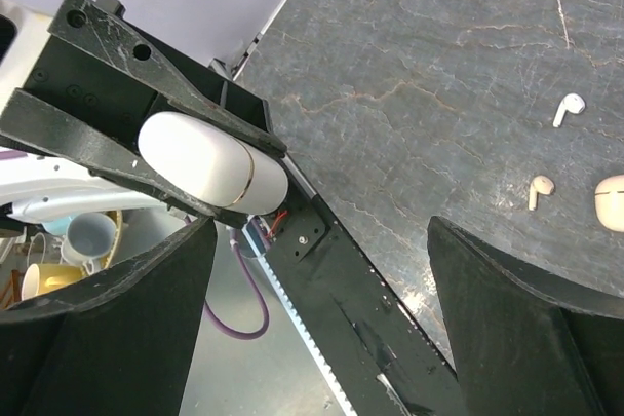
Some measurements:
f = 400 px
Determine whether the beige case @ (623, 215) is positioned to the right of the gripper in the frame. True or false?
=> True.
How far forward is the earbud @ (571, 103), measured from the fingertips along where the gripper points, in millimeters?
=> 192
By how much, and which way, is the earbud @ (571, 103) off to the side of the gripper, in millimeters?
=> right 220
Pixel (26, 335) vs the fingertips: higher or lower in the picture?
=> Lower.
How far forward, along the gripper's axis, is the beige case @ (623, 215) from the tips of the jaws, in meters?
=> 0.088
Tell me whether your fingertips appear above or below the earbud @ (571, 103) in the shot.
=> Below.
